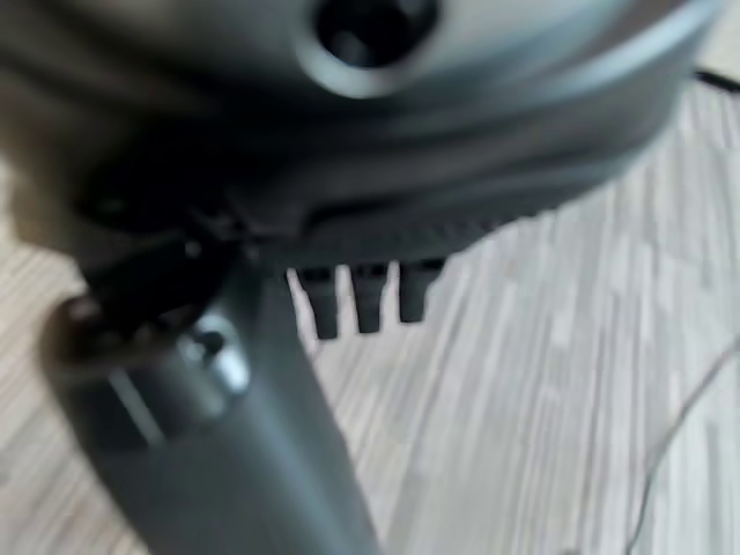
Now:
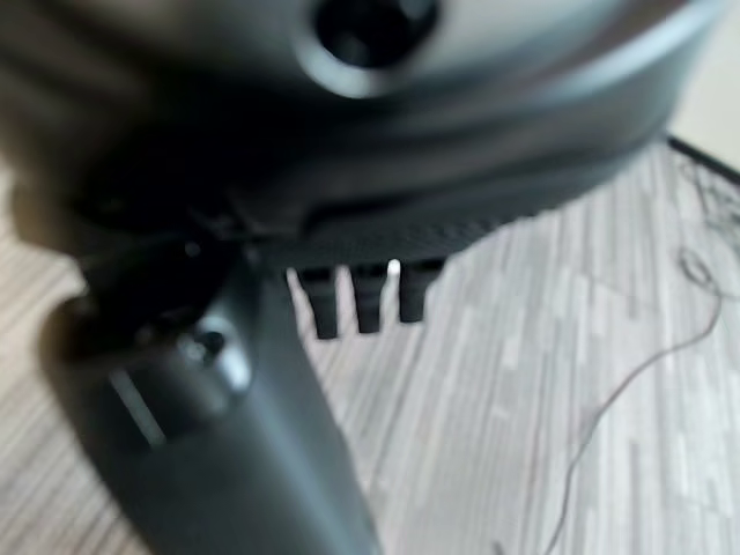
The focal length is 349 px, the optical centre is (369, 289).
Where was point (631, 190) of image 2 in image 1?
[700, 147]
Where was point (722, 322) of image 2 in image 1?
out of view
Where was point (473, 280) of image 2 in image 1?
[516, 254]
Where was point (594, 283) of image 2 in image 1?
[659, 252]
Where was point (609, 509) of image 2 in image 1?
[681, 499]
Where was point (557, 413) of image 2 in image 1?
[618, 394]
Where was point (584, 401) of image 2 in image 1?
[651, 380]
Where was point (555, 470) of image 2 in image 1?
[616, 455]
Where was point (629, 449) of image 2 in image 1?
[705, 433]
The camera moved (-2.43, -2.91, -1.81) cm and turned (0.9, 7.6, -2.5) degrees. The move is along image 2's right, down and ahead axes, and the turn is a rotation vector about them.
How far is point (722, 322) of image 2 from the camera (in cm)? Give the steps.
In image 1: out of view, so can't triangulate
Estimated depth ≈ 88.0 cm
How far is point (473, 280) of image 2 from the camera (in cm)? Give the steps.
In image 1: (516, 254)
Lens distortion: small
With the camera's turn undone = (516, 254) rotated by (-0.9, -7.6, 2.5) degrees = (465, 266)
Parallax in y = 266 - 280 = -14 px
Pixels from centre = 266 - 289 = -23 px
Depth = (focal length × move down - pixels from centre × move ahead) / parallax = (349 × (-2.91) - (-23) × (-1.81)) / (-14) = (-1015.59 - 41.63) / (-14) = -1057.22 / (-14) = 75.5 cm
